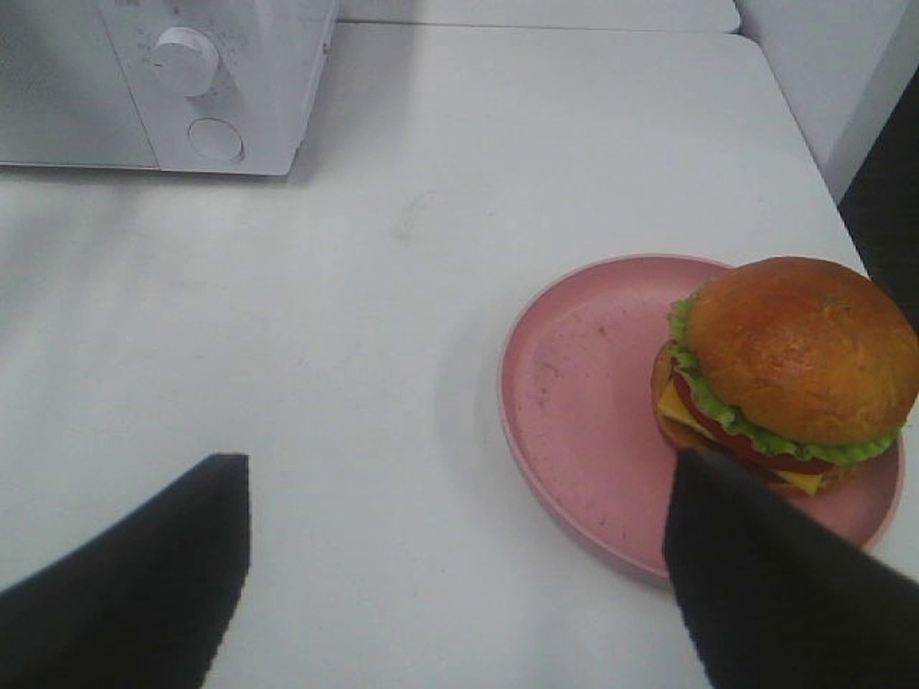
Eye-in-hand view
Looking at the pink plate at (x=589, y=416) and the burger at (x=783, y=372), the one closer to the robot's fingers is the burger.
